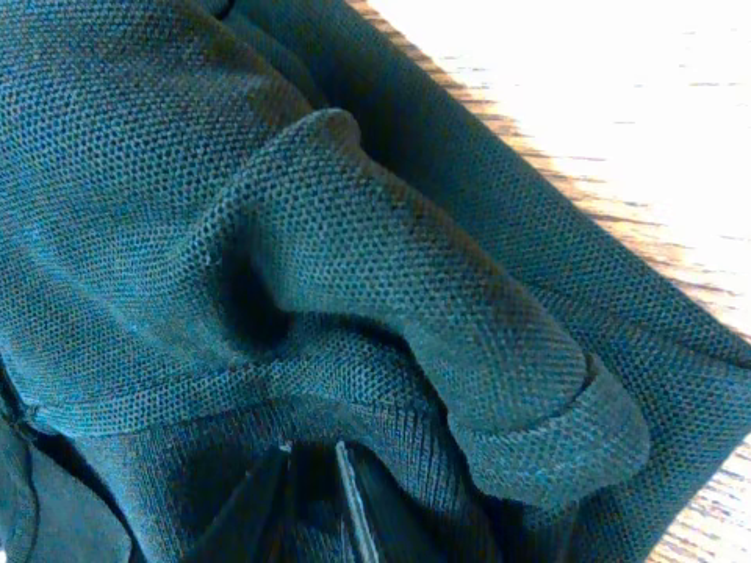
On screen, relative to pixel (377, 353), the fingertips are lower.
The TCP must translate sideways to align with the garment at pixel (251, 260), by 0.9cm to the left.
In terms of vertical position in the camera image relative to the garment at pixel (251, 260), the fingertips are further down.
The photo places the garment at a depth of 7.4cm.
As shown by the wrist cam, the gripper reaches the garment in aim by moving up.
